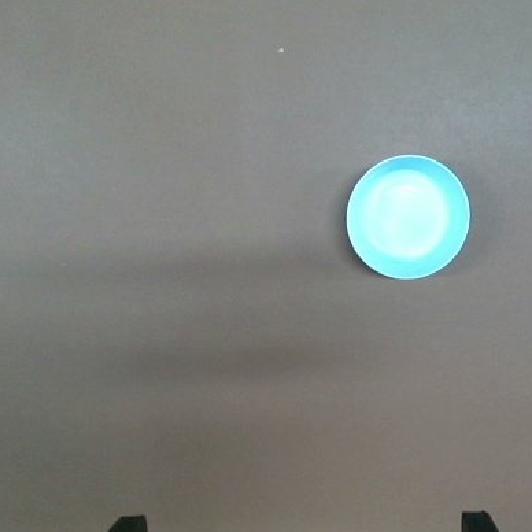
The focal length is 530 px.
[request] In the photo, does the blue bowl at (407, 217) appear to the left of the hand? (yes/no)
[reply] no
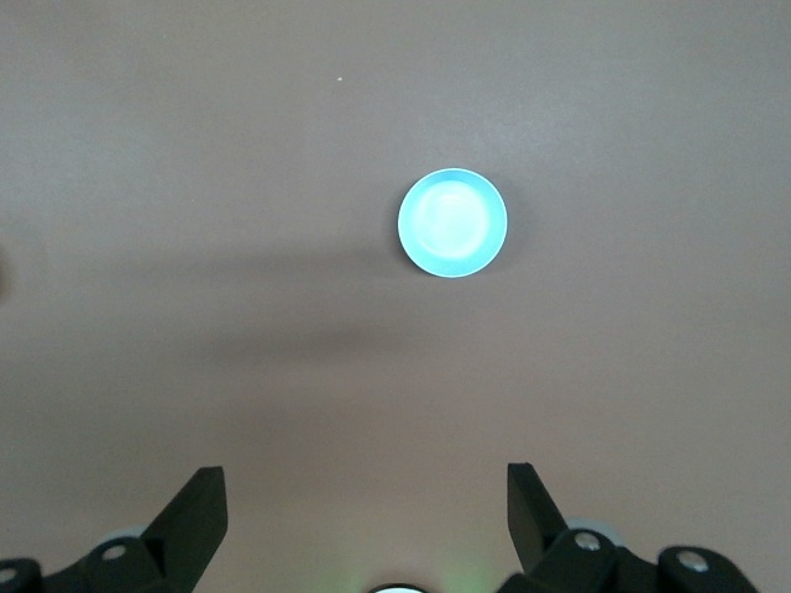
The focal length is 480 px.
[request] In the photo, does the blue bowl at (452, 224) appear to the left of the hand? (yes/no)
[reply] no
